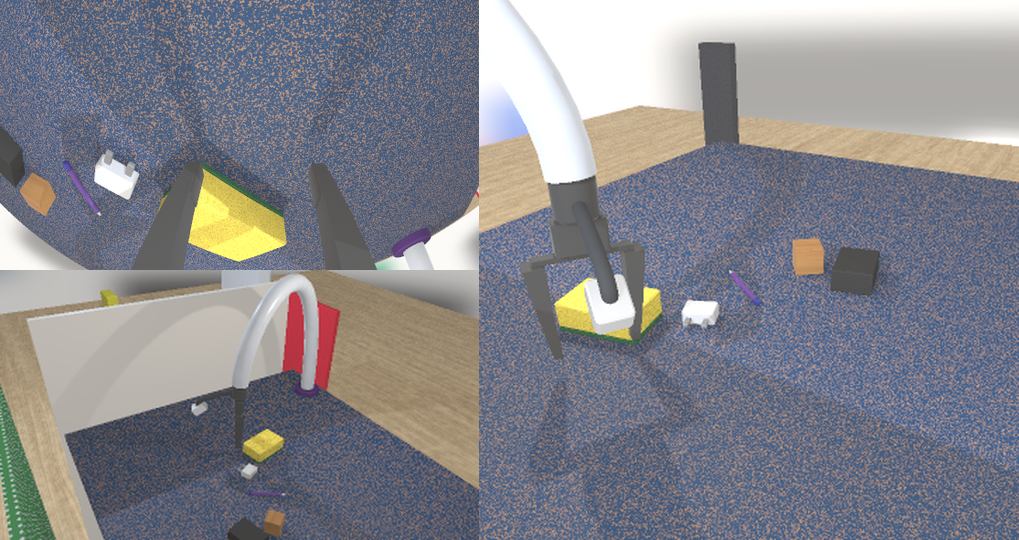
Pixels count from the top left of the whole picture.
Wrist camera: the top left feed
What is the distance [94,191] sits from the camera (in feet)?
0.69

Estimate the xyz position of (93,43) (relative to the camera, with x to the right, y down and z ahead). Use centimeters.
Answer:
(-10.0, -6.0, 11.3)

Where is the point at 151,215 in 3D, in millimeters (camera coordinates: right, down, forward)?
(-107, 95, 228)

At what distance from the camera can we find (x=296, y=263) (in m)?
0.31

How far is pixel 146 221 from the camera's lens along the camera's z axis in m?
0.24

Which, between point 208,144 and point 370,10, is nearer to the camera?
point 370,10

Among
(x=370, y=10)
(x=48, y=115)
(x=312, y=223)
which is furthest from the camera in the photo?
(x=312, y=223)

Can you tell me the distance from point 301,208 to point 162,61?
0.608 ft

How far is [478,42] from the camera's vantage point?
84 millimetres

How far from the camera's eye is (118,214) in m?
0.24

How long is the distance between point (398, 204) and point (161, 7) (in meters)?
0.32

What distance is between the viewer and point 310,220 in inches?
8.70

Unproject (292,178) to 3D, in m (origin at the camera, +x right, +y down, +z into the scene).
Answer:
(0.045, 0.037, 0.178)

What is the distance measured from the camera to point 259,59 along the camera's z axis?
4.70 inches

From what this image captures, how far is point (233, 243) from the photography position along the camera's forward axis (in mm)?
178

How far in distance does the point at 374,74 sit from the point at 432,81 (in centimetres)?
6.1

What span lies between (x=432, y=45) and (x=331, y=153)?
119 mm

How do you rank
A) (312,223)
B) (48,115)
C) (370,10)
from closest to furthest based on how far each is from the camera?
(370,10), (48,115), (312,223)

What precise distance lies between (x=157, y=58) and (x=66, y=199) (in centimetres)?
27.7

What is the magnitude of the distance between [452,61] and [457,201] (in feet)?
1.04

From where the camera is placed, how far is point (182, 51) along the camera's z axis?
117 millimetres
